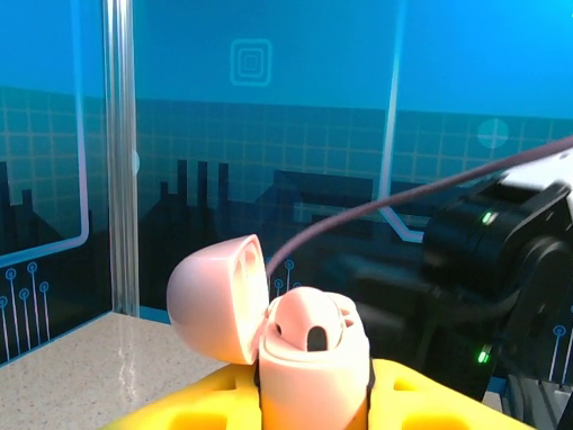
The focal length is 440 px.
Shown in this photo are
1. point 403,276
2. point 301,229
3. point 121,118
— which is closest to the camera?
point 403,276

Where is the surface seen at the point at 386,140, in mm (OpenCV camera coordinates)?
(160, -118, 693)

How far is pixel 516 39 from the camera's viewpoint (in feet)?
1.995

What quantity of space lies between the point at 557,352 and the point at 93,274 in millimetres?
816

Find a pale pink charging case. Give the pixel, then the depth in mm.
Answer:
(310, 399), 71 mm

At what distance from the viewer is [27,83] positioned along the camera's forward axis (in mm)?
688

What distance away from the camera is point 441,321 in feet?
0.764

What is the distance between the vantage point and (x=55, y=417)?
54.5cm

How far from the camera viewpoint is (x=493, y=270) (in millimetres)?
226

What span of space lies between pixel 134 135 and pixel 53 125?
14.8 cm

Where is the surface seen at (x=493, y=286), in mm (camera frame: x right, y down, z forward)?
(111, 38, 227)

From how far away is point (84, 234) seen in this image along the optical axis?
2.684 ft

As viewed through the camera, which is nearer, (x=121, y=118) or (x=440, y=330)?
(x=440, y=330)

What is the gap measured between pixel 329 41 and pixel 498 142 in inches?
12.00

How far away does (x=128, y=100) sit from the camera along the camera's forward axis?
83.7cm

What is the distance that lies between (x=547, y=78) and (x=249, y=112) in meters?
0.463

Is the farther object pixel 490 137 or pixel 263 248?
pixel 263 248

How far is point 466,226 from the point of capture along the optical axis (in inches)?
10.01
